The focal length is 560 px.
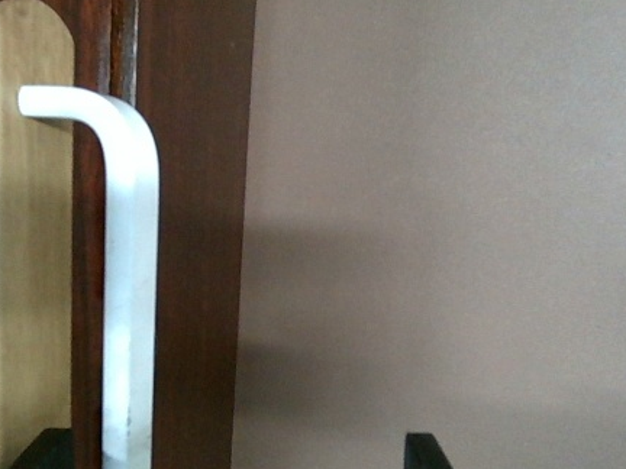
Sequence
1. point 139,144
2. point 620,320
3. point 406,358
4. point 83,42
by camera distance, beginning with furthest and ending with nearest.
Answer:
point 406,358, point 620,320, point 83,42, point 139,144

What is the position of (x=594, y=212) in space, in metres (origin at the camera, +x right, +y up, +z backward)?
(0.118, 0.009, -0.243)

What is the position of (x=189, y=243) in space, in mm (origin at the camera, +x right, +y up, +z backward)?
(-49, -4, -219)

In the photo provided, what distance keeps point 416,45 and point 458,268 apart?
10.2 centimetres

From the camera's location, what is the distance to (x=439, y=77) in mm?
254

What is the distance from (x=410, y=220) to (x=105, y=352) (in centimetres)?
16.6

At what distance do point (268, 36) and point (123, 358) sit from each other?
19.0cm

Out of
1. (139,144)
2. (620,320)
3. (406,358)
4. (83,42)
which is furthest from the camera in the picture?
(406,358)

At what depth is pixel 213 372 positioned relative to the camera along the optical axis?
25.8cm

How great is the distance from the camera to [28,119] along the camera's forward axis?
131 millimetres

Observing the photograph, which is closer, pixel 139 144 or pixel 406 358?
pixel 139 144

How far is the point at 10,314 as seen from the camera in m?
0.132

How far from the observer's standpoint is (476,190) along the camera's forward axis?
10.00 inches

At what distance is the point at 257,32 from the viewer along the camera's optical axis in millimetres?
273

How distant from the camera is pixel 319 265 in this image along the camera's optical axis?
27.6 cm

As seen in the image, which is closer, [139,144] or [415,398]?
[139,144]

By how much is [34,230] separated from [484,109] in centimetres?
19.1

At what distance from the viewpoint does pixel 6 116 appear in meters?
0.125

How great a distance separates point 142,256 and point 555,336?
0.193m

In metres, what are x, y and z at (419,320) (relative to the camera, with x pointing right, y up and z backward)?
(0.049, -0.040, -0.265)

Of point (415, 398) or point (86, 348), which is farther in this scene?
point (415, 398)

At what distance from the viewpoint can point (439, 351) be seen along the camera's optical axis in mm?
264

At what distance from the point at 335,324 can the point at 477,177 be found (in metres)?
0.095
